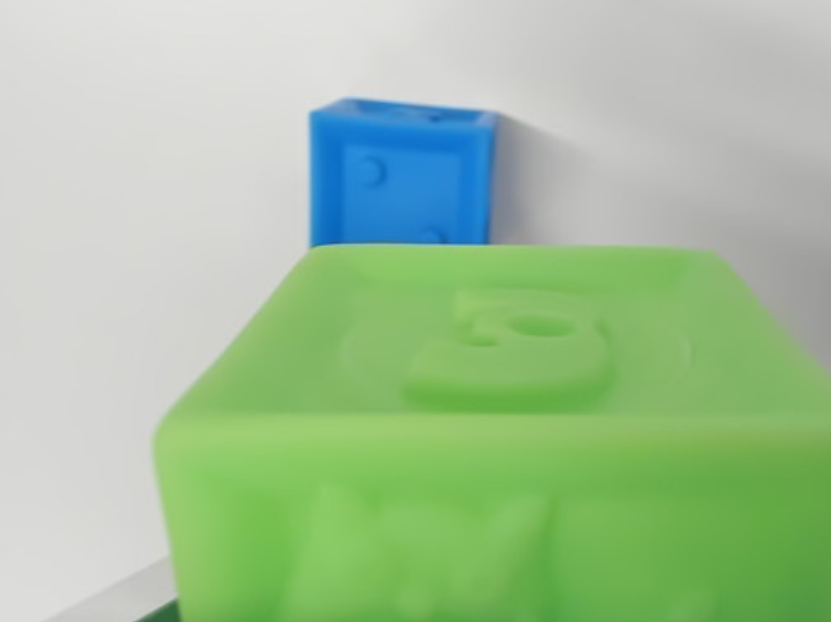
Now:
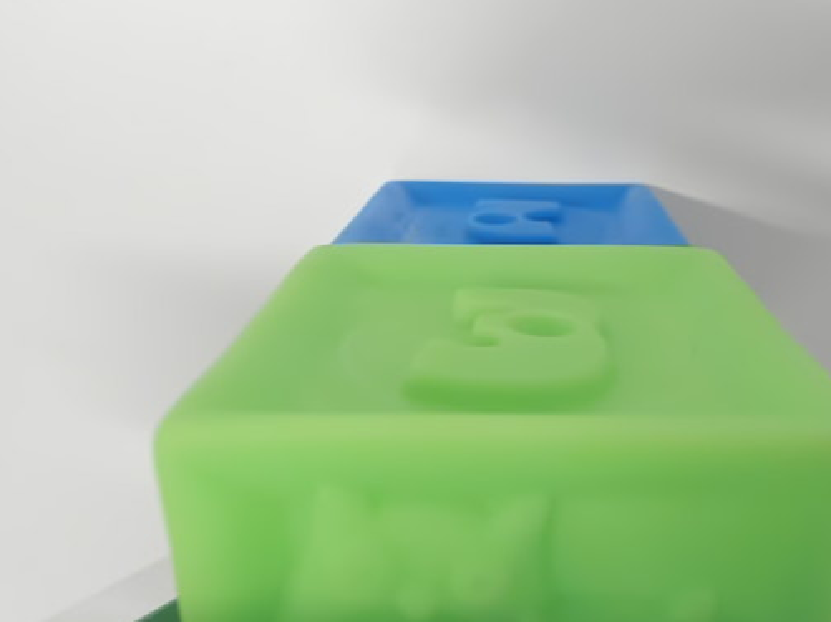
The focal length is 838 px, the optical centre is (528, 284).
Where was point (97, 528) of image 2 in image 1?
[158, 300]
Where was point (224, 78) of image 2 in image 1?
[258, 32]
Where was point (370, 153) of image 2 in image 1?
[338, 81]
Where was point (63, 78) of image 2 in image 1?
[166, 25]
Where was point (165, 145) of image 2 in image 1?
[221, 68]
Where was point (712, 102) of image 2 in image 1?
[531, 66]
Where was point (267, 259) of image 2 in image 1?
[274, 139]
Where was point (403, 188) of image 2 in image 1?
[355, 101]
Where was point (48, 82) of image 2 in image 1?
[158, 27]
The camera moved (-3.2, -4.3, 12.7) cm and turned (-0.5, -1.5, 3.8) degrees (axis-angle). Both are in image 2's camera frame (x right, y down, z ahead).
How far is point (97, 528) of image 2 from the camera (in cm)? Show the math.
Match in image 1: (158, 300)
Lens distortion: small
Without the rotation = (158, 300) rotated by (0.5, 1.5, -3.8) degrees = (186, 316)
Disparity in y = 316 - 528 = -212 px
Pixels from centre = 316 - 284 = 32 px
Depth = (focal length · move down - pixels from centre · move ahead) / disparity = (838 · (-4.3) - 32 · 12.7) / (-212) = (-3603.4 - 406.4) / (-212) = -4009.8 / (-212) = 18.9 cm
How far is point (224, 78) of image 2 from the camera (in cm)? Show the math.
Match in image 1: (258, 32)
Lens distortion: small
Without the rotation = (258, 32) rotated by (0.5, 1.5, -3.8) degrees = (265, 44)
Disparity in x = 265 - 224 = 41 px
Pixels from centre = 265 - 528 = -263 px
Depth = (focal length · move right - pixels from centre · move ahead) / disparity = (838 · (-3.2) - (-263) · 12.7) / 41 = (-2681.6 - (-3340.1)) / 41 = 658.5 / 41 = 16.1 cm
